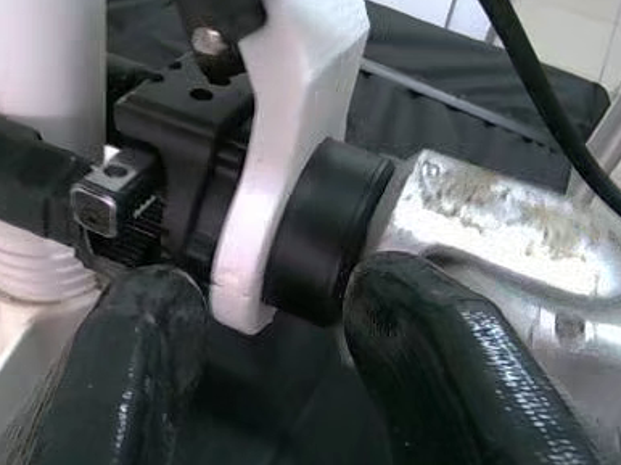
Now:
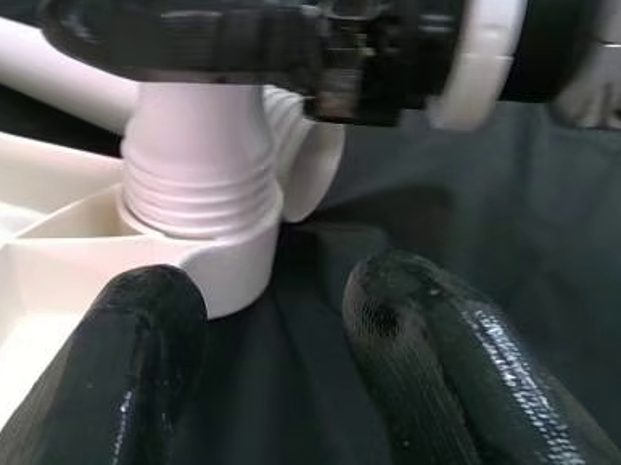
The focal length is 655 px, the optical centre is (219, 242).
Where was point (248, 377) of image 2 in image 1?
hidden
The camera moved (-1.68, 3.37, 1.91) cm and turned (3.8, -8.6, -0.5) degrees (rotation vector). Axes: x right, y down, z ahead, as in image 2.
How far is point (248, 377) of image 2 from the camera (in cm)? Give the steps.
In image 1: hidden, so can't triangulate
Estimated depth ≈ 21.6 cm
